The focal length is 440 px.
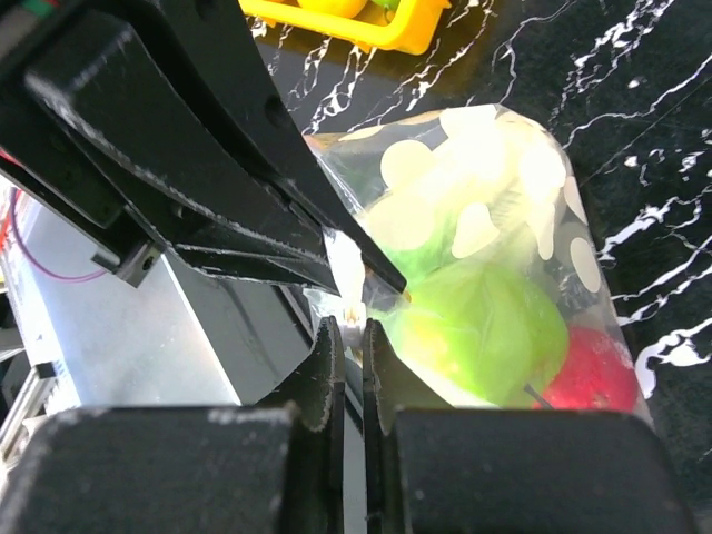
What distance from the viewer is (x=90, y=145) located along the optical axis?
0.099 meters

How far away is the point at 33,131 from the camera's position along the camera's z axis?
90mm

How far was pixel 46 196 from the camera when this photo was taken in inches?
4.46

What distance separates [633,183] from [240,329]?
0.385m

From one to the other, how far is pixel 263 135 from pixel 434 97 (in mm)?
264

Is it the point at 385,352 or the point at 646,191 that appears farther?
the point at 646,191

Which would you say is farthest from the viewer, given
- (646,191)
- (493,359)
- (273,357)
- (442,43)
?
(273,357)

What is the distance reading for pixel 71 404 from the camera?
2.332 feet

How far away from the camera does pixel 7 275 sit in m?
0.856

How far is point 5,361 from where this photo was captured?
7.820 feet

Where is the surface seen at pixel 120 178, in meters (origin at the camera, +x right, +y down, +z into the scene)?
(-0.062, -0.024, 0.112)

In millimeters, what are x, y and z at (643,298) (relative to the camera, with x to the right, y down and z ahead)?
(180, 17, 274)

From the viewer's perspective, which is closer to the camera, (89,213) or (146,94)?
(146,94)

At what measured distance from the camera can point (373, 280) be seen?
6.21 inches

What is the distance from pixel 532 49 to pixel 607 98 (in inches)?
2.55

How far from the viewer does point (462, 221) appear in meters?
0.199

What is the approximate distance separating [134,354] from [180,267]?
165 millimetres
